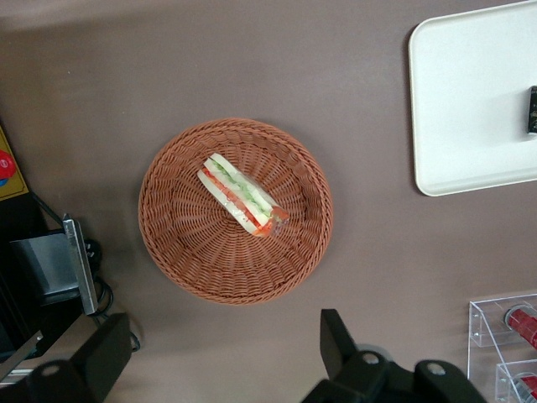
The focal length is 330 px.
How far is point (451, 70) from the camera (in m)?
0.490
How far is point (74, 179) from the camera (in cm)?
53.0
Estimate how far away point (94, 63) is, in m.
0.484
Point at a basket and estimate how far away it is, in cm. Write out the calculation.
Position in the image: (172, 243)
Opposite edges: (138, 211), (331, 211)
Span in pixels = 331 − 138 = 193 px
Real span ≈ 28.9 cm
Depth = focal length × real span ÷ span in pixels = 330 × 28.9 ÷ 193 = 49.4 cm
